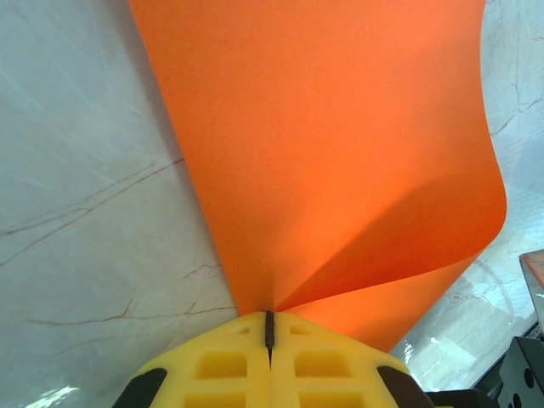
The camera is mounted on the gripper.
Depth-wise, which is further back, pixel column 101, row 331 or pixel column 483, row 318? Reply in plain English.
That would be pixel column 483, row 318.
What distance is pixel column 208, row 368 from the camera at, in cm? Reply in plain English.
Close to 7.2 cm.
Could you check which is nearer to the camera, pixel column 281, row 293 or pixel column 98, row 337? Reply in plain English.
It looks like pixel column 98, row 337 is nearer.
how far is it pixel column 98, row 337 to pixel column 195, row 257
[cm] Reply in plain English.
Approximately 2.5 cm.
